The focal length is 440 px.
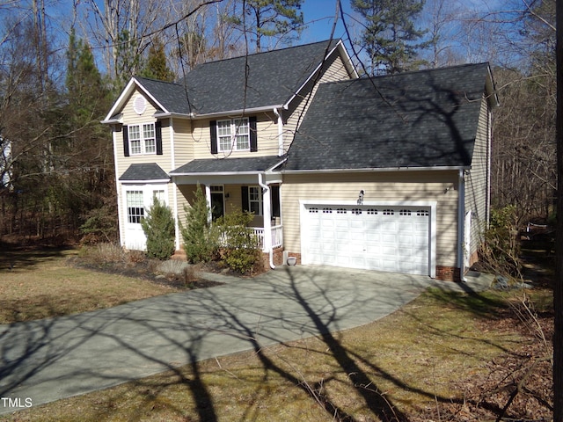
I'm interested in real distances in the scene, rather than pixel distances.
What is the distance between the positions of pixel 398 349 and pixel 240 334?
3156 mm

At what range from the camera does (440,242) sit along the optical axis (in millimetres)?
13492

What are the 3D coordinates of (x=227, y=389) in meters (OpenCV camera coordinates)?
(-0.80, 2.63, 6.52)

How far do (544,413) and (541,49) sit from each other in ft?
49.8

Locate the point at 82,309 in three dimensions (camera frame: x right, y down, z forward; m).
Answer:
(-5.09, 2.51, 11.29)

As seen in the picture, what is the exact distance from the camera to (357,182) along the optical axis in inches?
582

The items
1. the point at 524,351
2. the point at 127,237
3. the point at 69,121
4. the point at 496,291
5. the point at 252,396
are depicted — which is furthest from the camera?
the point at 69,121

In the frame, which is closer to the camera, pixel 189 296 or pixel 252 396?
pixel 252 396

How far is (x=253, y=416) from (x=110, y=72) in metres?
34.4

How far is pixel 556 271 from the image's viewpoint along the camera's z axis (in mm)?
2895

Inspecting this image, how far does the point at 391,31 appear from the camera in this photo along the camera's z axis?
1091 inches

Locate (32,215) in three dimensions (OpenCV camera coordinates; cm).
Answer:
(-1352, 26, 2394)

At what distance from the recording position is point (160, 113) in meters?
17.2

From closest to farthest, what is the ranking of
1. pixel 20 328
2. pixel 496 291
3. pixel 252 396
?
pixel 252 396 → pixel 20 328 → pixel 496 291

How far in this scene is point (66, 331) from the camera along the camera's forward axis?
9.44 m

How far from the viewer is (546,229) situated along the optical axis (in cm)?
2134

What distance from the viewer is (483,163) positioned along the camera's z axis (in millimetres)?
16938

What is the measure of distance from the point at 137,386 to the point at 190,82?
16674mm

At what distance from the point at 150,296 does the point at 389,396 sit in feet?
26.8

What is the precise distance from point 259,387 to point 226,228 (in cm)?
908

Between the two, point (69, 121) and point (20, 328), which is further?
point (69, 121)

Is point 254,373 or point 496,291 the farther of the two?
point 496,291

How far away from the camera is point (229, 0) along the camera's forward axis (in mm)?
5191
